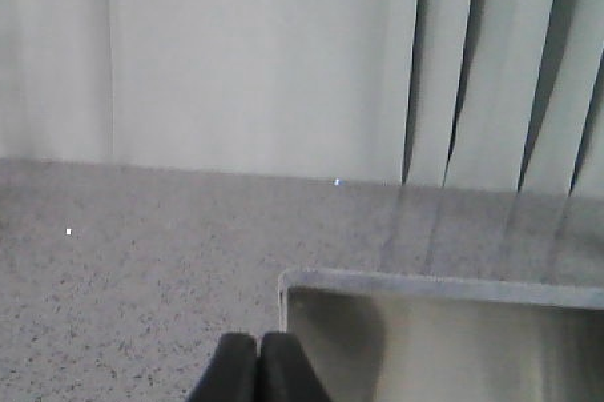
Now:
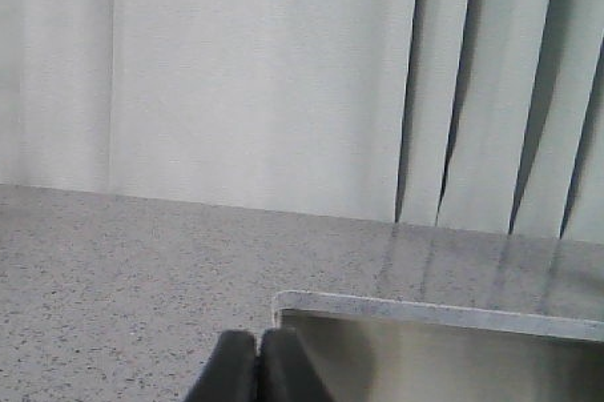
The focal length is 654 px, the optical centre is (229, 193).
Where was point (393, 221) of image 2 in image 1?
[400, 182]
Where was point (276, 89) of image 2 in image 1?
[279, 53]
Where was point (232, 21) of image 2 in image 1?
out of view
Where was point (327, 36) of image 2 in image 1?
out of view
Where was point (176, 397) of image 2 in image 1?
[183, 394]
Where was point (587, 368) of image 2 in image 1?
[592, 337]
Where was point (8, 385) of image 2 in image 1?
[21, 387]
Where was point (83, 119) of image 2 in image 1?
[83, 90]
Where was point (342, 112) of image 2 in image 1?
[348, 74]
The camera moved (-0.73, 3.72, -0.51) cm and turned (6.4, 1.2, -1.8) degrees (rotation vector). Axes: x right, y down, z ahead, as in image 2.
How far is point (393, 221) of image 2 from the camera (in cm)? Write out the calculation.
In image 1: (400, 182)
Lens distortion: small
Corrected for the turn = (400, 182) rotated by (-6.4, -1.2, 1.8) degrees = (385, 260)
Disparity in y = 260 − 221 = 39 px
Pixels from centre = 260 − 193 = 67 px
Depth = (focal length × move down − pixels from centre × move ahead) ÷ disparity = (654 × 3.72 − 67 × (-0.51)) ÷ 39 = (2432.88 − (-34.17)) ÷ 39 = 2467.05 ÷ 39 = 63.3 cm
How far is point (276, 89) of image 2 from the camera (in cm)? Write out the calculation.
In image 1: (279, 53)
Lens distortion: small
Corrected for the turn = (279, 53) rotated by (-6.4, -1.2, 1.8) degrees = (268, 129)
Disparity in y = 129 − 89 = 40 px
Pixels from centre = 129 − 193 = -64 px
Depth = (focal length × move down − pixels from centre × move ahead) ÷ disparity = (654 × 3.72 − (-64) × (-0.51)) ÷ 40 = (2432.88 − 32.64) ÷ 40 = 2400.24 ÷ 40 = 60.0 cm
